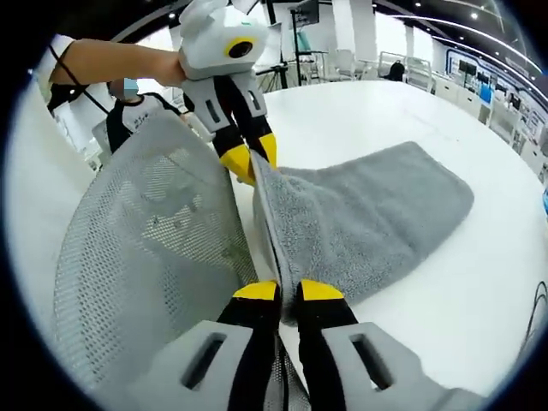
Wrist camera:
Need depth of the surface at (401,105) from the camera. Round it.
approximately 51 cm
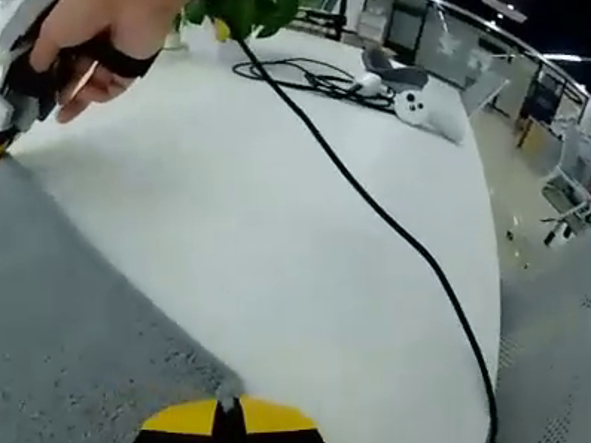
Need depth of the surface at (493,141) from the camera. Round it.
approximately 402 cm
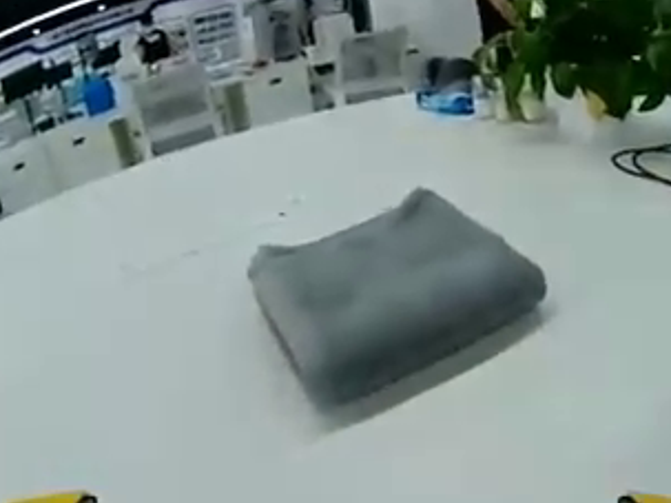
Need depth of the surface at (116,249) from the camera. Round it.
approximately 58 cm
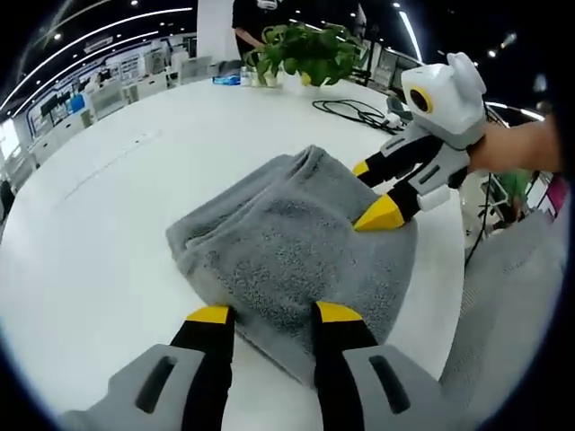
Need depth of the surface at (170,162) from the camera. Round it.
approximately 24 cm
